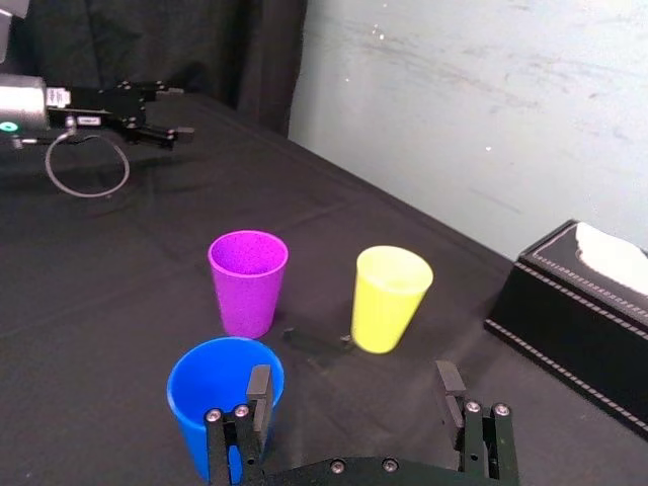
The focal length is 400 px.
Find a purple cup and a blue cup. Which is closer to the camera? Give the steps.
Purple cup: at (248, 258), depth: about 36.1 cm
Blue cup: at (210, 377), depth: about 25.8 cm
Comparison: 25.8 < 36.1
Closer to the camera: blue cup
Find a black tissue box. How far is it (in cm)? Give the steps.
Location: (579, 323)
Edges: (561, 379), (625, 286)
Size in the image = sqrt((625 - 561)^2 + (379 - 286)^2) = 113 px
Physical size: about 9.8 cm
Depth = focal length * physical size / size in the image = 400 * 9.8 / 113 = 34.7 cm
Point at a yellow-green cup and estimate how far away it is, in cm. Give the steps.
Location: (395, 278)
Edges: (388, 352), (396, 247)
Size in the image = sqrt((396 - 388)^2 + (352 - 247)^2) = 105 px
Physical size: about 9.5 cm
Depth = focal length * physical size / size in the image = 400 * 9.5 / 105 = 36.2 cm
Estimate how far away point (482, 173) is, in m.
0.779
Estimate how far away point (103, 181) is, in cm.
54.8
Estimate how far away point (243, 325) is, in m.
0.341
